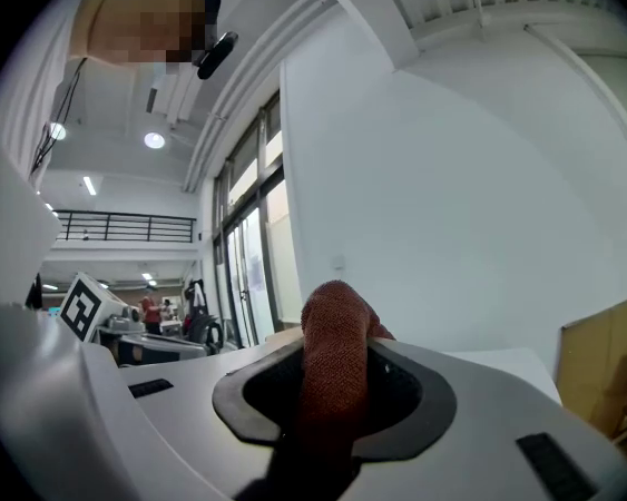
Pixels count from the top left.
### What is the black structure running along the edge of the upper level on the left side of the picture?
A railing

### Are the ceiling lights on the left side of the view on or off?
The ceiling lights are on.

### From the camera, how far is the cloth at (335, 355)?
about 7.5 centimetres

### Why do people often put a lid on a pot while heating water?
A lid keeps heat and steam in, so the water boils faster.

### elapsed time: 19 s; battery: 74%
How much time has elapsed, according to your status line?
19 seconds

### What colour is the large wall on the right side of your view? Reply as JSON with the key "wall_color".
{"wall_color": "white"}

